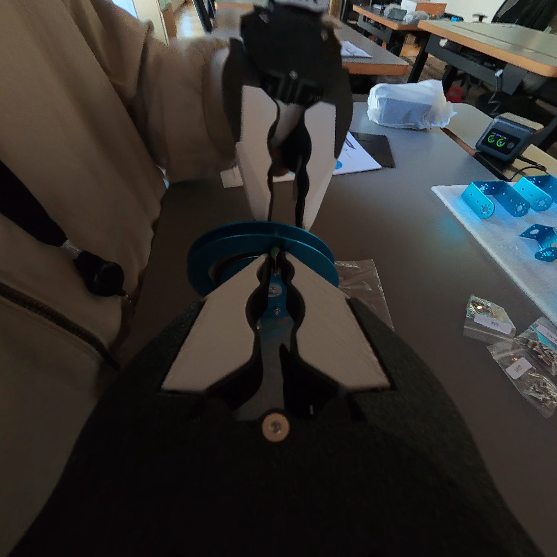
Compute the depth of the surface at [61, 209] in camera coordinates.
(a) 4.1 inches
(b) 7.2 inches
b
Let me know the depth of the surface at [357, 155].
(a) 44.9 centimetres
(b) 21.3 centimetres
a
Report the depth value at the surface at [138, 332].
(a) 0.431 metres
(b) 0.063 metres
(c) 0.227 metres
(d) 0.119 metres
c
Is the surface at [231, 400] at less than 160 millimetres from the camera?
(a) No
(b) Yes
b
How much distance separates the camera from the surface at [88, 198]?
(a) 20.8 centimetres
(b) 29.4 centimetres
a
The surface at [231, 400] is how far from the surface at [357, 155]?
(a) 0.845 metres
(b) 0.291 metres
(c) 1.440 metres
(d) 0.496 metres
d
